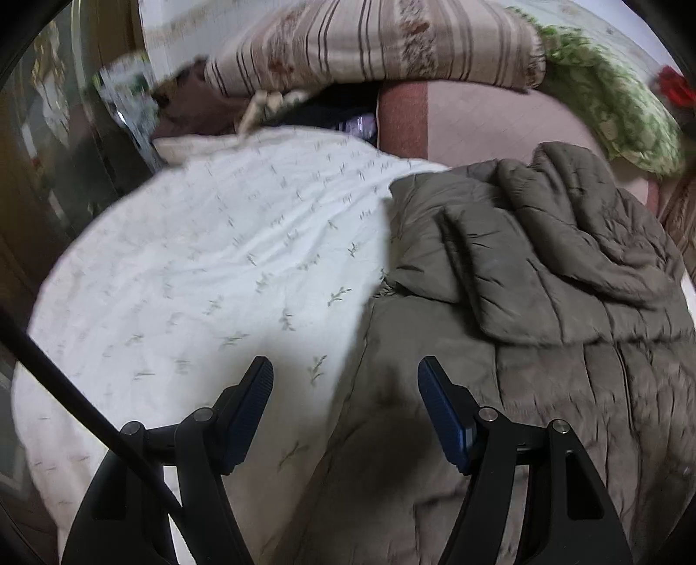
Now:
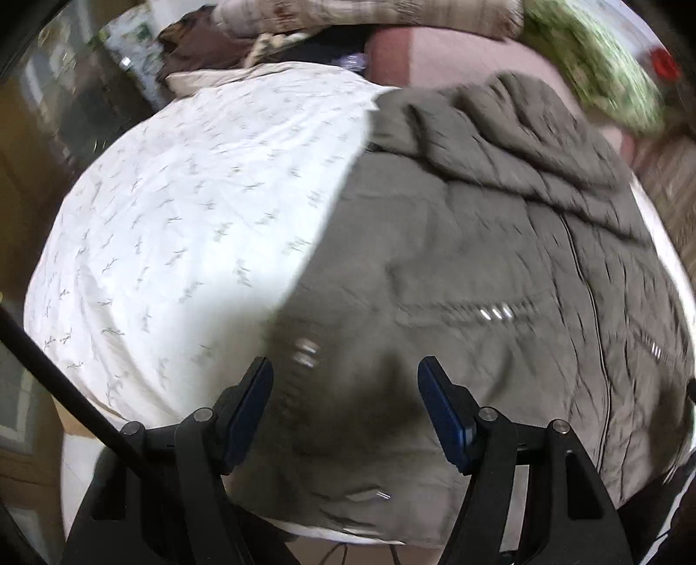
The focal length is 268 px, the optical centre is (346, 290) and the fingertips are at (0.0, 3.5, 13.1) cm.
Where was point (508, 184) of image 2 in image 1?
[573, 339]
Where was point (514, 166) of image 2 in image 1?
[578, 307]
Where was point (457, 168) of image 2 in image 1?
[516, 338]
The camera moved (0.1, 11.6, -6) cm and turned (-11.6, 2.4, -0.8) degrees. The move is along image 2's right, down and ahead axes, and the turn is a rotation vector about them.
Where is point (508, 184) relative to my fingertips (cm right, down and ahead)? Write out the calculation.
Same point in image 1: (573, 339)
Lens distortion: too large to triangulate
Estimated depth: about 22.2 cm
Right of the camera: about 16.6 cm
Down from the camera: about -10.9 cm
Offset = (right, down, depth) - fingertips = (16.6, -10.9, 22.2) - (0.0, 3.5, 13.1) = (16.6, -14.4, 9.1) cm
Between the fingers? no
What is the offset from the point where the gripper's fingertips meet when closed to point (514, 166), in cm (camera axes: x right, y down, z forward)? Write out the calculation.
Same point in image 1: (578, 307)
Lens distortion: too large to triangulate
Estimated depth: about 22.1 cm
Right of the camera: about 17.8 cm
Down from the camera: about -13.2 cm
Offset = (right, down, depth) - fingertips = (17.8, -13.2, 22.1) - (0.0, 3.5, 13.1) = (17.8, -16.7, 9.0) cm
Between the fingers? no
